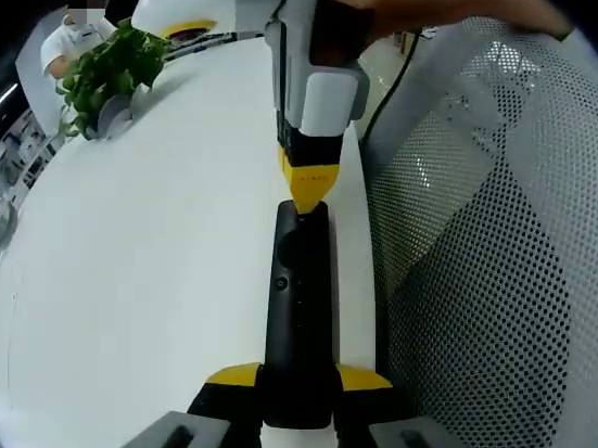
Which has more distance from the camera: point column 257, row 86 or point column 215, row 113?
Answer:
point column 257, row 86
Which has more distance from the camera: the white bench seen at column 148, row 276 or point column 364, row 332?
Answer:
the white bench seen at column 148, row 276
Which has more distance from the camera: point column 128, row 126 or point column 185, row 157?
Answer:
point column 128, row 126
